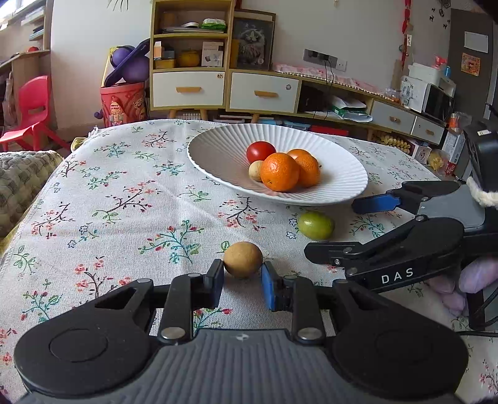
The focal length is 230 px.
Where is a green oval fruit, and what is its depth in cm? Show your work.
Position in the image: (316, 225)
Edges: (298, 217), (331, 234)
Apparent size = √((331 − 298)² + (234 − 217)²) = 37 px
Physical size ≈ 3.4 cm
Depth = focal length × physical size ÷ apparent size = 230 × 3.4 ÷ 37 = 21.1 cm
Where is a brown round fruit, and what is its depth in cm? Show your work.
Position in the image: (243, 259)
Edges: (237, 242), (249, 276)
Apparent size = √((249 − 237)² + (276 − 242)²) = 36 px
Physical size ≈ 2.5 cm
Depth = focal length × physical size ÷ apparent size = 230 × 2.5 ÷ 36 = 16.0 cm
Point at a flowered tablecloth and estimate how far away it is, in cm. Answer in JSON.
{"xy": [124, 199], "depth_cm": 21.8}
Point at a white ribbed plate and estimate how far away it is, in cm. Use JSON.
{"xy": [218, 146], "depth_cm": 28.6}
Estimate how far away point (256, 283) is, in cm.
16.1
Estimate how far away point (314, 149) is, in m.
0.311
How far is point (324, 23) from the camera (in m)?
1.048
